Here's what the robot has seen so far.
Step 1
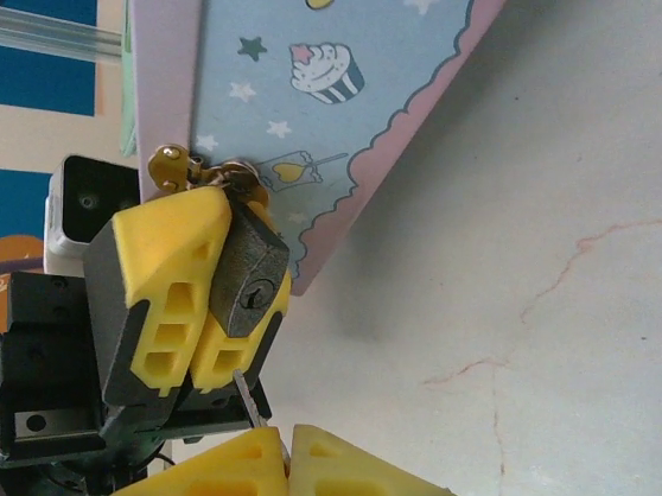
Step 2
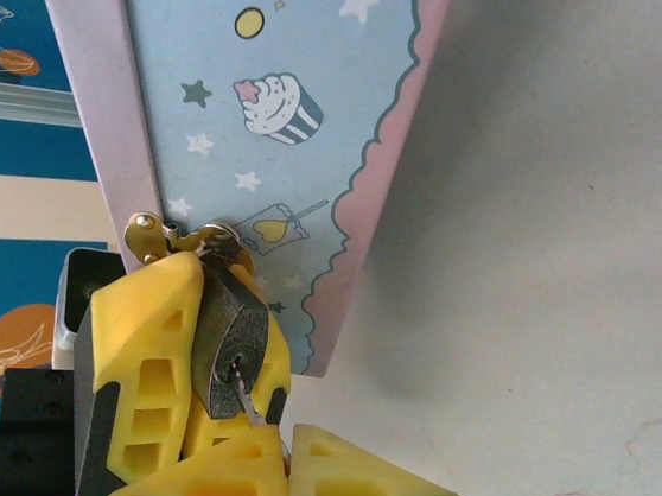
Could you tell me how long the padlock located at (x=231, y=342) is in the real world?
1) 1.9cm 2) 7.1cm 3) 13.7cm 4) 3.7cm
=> 4
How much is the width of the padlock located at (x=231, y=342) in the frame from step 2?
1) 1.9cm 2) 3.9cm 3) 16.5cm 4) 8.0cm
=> 1
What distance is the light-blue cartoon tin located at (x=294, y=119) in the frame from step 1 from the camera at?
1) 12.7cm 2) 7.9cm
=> 1
